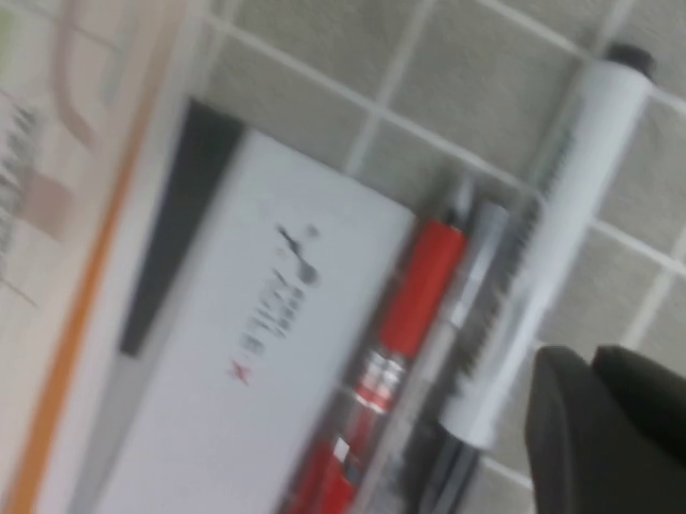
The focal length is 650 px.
How far does the spot at pixel (19, 498) lie from the point of view of this shot in centimetres? Leave out the unit. 21.2
Find a marker. Give the pixel, then the depth in centimetres. (536, 247), 18.8 centimeters
depth of the spot at pixel (242, 75)
(Unit: centimetres) Leave out the unit. 19.4
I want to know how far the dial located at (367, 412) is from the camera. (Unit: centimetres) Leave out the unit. not in view
